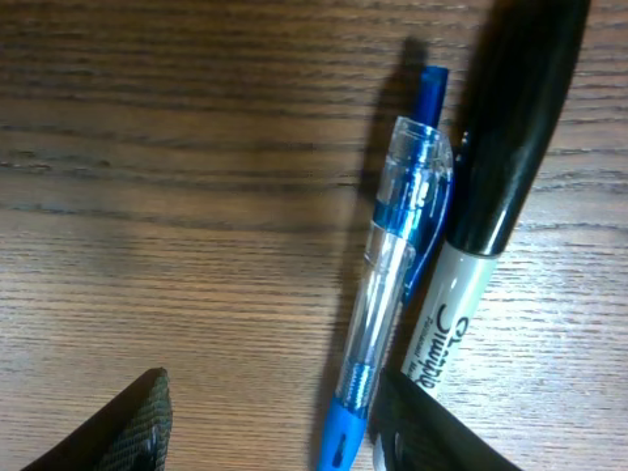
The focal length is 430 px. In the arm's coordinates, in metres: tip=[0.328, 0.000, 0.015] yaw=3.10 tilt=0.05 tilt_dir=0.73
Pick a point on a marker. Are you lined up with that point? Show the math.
Marker: pixel (522, 87)
Where the gripper would land: (279, 318)
Error right in the picture: about 0.045 m
Error up in the picture: about 0.063 m
Picture right, in the arm's axes = (cos(yaw), sin(yaw)) = (cos(3.10), sin(3.10)) = (-0.999, 0.042)
Picture up, in the arm's axes = (-sin(yaw), cos(yaw)) = (-0.042, -0.999)
Move = error right * picture right + error up * picture up = 0.045 * (-0.999, 0.042) + 0.063 * (-0.042, -0.999) = (-0.048, -0.061) m
New position = tip + move = (0.328, 0.000) + (-0.048, -0.061) = (0.280, -0.061) m
Distance to move = sqrt((-0.048)^2 + (-0.061)^2) = 0.078 m
Lined up (within 0.02 m)? 0.078 >= 0.02, so no
